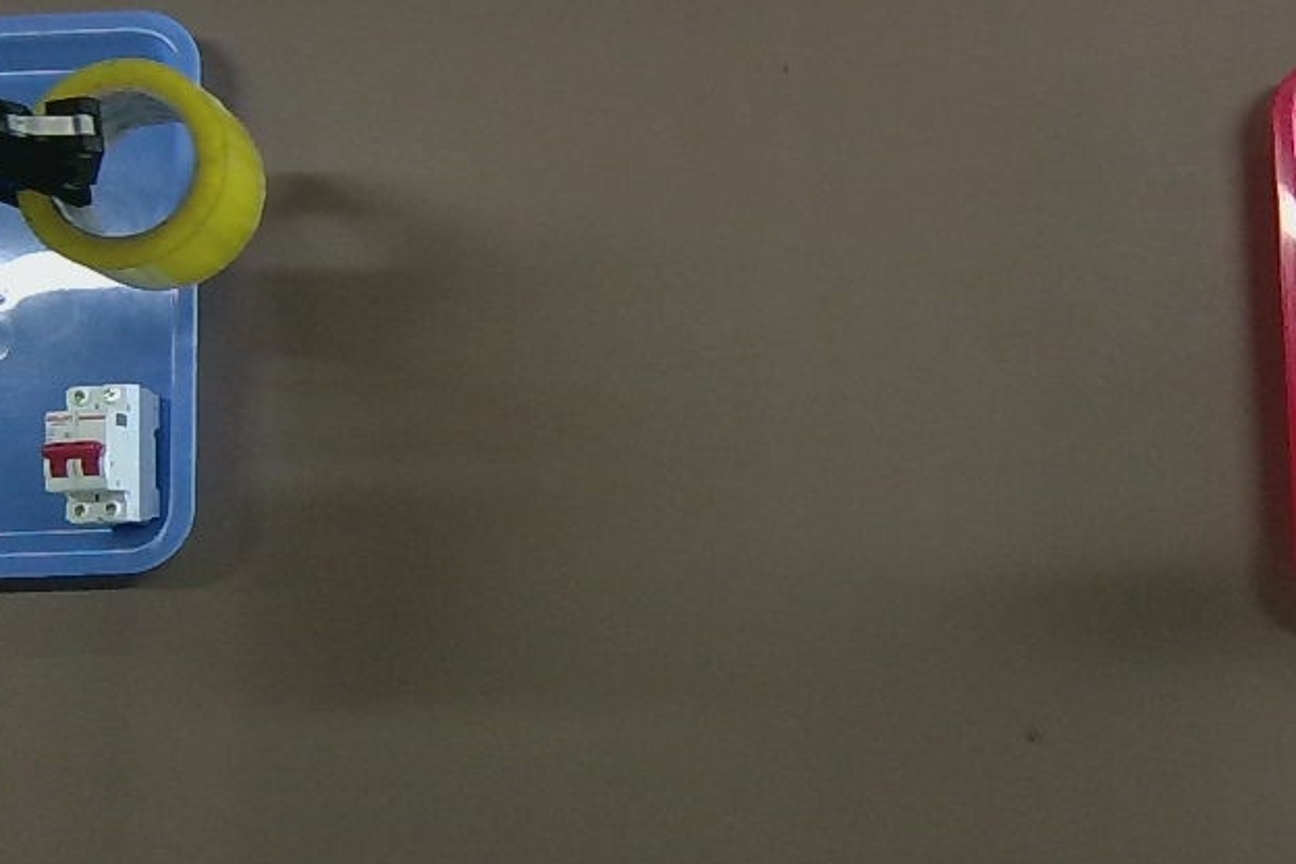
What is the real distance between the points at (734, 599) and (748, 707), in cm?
6.4
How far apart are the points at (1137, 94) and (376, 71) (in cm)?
47.0
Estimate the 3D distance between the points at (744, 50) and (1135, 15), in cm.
24.3
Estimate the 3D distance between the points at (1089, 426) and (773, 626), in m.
0.223
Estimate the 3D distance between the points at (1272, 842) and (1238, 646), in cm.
11.3
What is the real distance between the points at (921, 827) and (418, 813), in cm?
29.4
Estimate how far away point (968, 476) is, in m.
0.847
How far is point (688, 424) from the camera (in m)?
0.850
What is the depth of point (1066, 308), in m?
0.861
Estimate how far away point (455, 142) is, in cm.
87.4
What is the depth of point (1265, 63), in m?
0.879
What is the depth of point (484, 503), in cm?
84.9
